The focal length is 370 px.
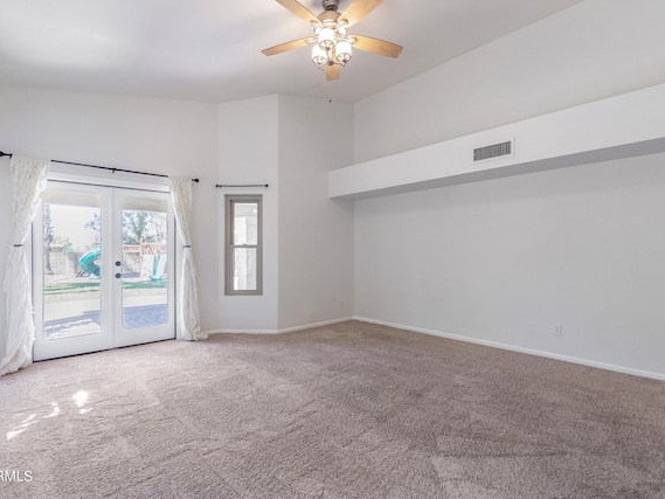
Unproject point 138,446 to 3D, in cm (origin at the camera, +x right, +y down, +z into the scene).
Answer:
(-125, 127, 232)

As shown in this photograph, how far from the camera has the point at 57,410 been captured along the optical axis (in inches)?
113

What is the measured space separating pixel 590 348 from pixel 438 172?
2.55 metres

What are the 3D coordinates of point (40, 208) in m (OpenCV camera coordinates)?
(-3.34, -0.47, 4.09)

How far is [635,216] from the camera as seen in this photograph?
371 centimetres

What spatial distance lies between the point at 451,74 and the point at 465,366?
379cm

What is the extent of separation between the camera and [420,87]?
5404 mm

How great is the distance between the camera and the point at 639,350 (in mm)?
3691

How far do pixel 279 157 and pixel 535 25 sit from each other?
3531 mm

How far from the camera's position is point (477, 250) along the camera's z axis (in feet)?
16.1

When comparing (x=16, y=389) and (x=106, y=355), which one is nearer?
(x=16, y=389)

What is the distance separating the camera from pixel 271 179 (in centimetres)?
548

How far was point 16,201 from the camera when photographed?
12.7 feet

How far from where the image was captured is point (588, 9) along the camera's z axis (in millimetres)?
3826

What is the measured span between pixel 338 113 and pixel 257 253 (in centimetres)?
271

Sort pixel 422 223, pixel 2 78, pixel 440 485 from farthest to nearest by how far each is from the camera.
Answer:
pixel 422 223 > pixel 2 78 > pixel 440 485

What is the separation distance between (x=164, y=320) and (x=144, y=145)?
2412mm

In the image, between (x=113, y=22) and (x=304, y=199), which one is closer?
(x=113, y=22)

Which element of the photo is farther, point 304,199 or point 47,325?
point 304,199

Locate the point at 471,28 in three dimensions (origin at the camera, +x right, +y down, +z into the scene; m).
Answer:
(1.54, -2.46, 4.13)

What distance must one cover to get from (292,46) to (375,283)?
12.7 ft

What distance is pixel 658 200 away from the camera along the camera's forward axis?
3581mm

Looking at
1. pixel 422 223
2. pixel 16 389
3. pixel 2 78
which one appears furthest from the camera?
pixel 422 223
